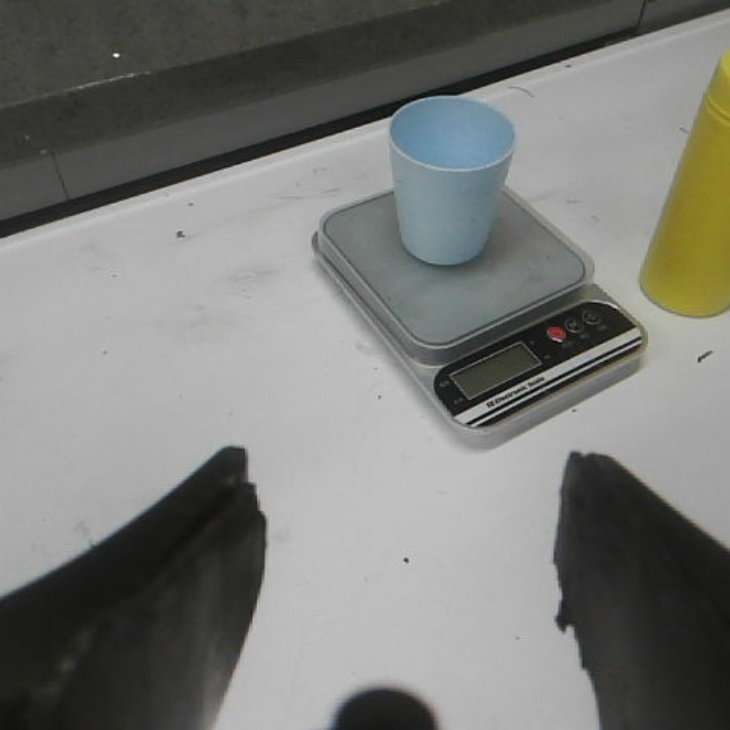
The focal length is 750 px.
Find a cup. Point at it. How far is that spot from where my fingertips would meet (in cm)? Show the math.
Where the fingertips would meet: pixel (416, 547), depth ≈ 11.6 cm
Cup: pixel (450, 140), depth ≈ 46.4 cm
Ahead = object depth - fingertip depth = 46.4 - 11.6 = 34.8 cm
Right of the fingertips ≈ 2.0 cm
Down from the fingertips ≈ -15.3 cm
Total distance = sqrt(ahead^2 + right^2 + down^2) = sqrt(34.8^2 + 2.0^2 + (-15.3)^2) = 38.1 cm
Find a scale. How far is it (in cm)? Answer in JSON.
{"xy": [507, 335], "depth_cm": 45.9}
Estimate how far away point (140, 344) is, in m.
0.470
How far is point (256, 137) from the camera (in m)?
0.601
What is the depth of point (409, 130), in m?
0.450
